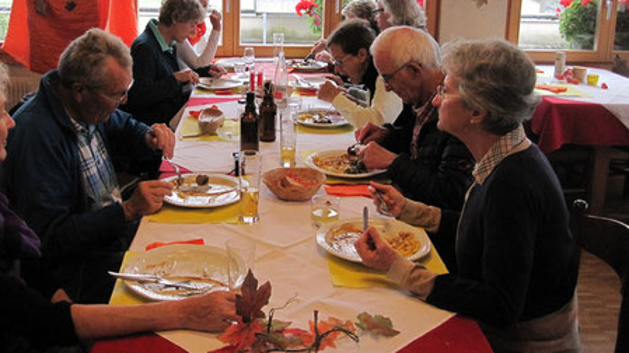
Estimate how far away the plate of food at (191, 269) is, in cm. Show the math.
Opposite edges: (125, 282), (243, 260)
True size ≈ 28.1 cm
Size in the image = √((243 - 125)² + (282 - 260)²) = 120 px
Focal length ≈ 620 px
Distance from the camera = focal length · true size / size in the image = 620 · 28.1 / 120 = 145.2 cm
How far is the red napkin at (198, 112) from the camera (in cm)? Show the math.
Opposite edges: (189, 115), (218, 109)
True size ≈ 15.1 cm
Size in the image = √((218 - 189)² + (115 - 109)²) = 30 px
Distance from the camera = focal length · true size / size in the image = 620 · 15.1 / 30 = 312.1 cm
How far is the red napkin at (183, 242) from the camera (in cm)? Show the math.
Opposite edges: (146, 246), (204, 240)
True size ≈ 15.1 cm
Size in the image = √((204 - 146)² + (246 - 240)²) = 58 px
Distance from the camera = focal length · true size / size in the image = 620 · 15.1 / 58 = 161.4 cm
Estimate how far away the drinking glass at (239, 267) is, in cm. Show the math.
Opposite edges: (231, 238), (236, 289)
True size ≈ 11.4 cm
Size in the image = √((236 - 231)² + (289 - 238)²) = 51 px
Distance from the camera = focal length · true size / size in the image = 620 · 11.4 / 51 = 138.6 cm
